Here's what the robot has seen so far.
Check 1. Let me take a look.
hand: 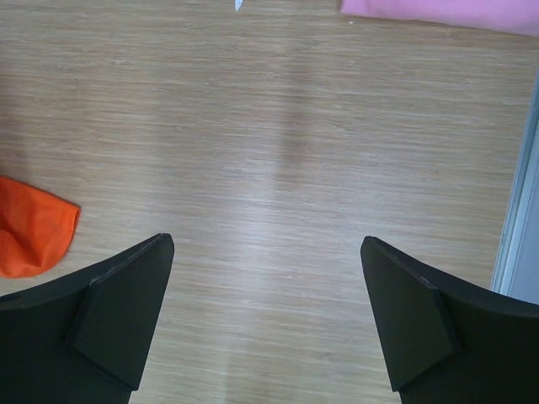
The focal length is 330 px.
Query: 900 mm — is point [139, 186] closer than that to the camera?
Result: yes
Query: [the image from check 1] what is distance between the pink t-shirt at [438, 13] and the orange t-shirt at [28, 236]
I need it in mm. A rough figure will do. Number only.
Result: 505
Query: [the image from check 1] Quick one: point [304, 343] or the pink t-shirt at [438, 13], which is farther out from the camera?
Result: point [304, 343]
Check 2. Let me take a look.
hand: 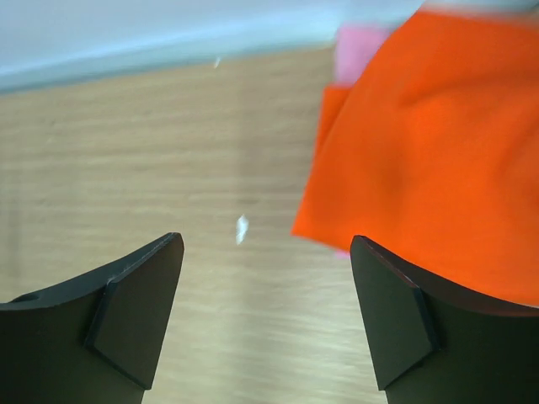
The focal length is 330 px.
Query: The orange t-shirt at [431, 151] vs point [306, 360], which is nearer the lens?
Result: orange t-shirt at [431, 151]
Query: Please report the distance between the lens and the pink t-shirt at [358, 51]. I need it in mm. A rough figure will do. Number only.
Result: 302
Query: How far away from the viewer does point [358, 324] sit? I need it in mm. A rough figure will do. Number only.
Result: 315
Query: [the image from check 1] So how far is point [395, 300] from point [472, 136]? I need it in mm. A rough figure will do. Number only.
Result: 299
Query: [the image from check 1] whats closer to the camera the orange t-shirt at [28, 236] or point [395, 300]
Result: point [395, 300]
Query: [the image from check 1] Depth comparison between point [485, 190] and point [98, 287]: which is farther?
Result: point [485, 190]
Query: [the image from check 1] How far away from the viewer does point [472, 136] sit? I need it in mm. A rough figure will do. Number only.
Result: 336
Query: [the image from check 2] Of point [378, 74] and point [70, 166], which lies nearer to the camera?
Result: point [378, 74]
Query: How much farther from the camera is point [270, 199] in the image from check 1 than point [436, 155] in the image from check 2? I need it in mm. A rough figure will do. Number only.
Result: 118
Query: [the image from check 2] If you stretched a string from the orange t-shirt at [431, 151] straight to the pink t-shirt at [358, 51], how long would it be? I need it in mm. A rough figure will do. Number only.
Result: 120
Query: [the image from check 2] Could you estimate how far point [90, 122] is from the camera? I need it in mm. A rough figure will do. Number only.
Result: 437
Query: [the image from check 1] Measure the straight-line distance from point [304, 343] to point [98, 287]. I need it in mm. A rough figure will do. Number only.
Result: 357
